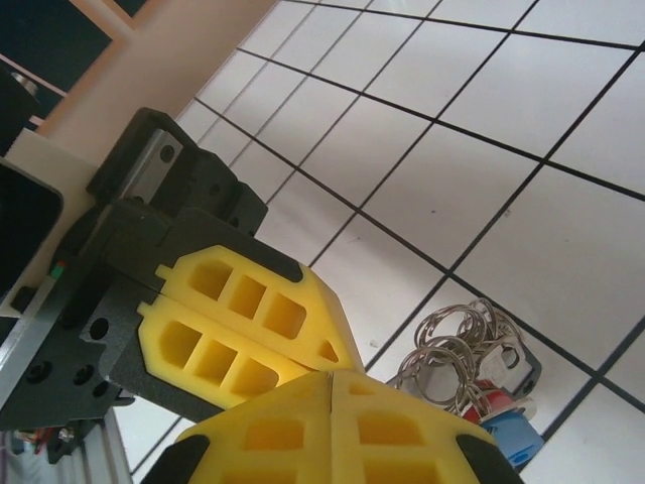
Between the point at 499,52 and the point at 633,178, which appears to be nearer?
the point at 633,178

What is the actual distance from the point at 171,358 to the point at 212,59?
0.61m

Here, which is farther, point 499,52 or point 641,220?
point 499,52

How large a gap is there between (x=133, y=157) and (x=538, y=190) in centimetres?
24.4

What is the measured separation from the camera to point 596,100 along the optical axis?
0.27 metres

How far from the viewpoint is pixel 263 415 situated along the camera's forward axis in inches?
2.79

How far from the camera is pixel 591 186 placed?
245 mm

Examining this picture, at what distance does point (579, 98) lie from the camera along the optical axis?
10.83 inches

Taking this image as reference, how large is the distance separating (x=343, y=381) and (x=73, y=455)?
17.01 inches

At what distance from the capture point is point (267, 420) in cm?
7.1

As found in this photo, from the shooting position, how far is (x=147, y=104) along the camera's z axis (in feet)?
2.10

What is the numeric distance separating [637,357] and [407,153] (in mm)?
210

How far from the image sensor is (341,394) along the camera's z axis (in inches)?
3.04

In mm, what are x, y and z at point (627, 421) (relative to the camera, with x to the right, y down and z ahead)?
(146, 84, 189)

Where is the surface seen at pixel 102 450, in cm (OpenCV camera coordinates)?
(-20.5, 19.0, 36.8)

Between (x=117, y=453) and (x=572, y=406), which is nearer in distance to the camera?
(x=572, y=406)

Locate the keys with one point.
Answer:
[491,394]

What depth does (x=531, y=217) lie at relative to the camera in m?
0.26
